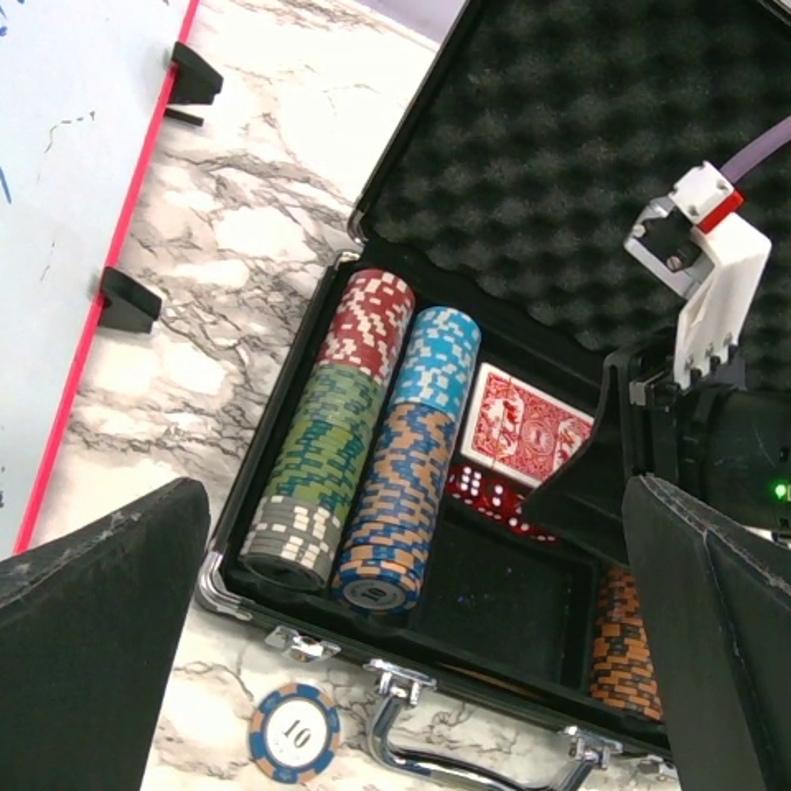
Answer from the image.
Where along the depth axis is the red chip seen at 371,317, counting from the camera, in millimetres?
371 mm.
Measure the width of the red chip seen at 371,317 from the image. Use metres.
0.038 m.
